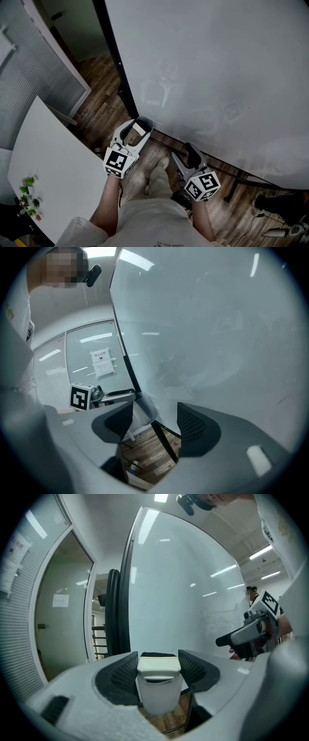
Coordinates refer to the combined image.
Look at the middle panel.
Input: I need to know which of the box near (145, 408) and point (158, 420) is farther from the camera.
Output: The more distant is point (158, 420).
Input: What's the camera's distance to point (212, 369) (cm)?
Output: Approximately 7 centimeters.
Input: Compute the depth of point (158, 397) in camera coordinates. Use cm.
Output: Close to 19 centimeters.
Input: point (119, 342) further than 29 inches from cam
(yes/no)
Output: yes
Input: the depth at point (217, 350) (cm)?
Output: Roughly 6 centimeters from the viewpoint.
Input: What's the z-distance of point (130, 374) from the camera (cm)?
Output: Point (130, 374) sits about 31 centimeters away.
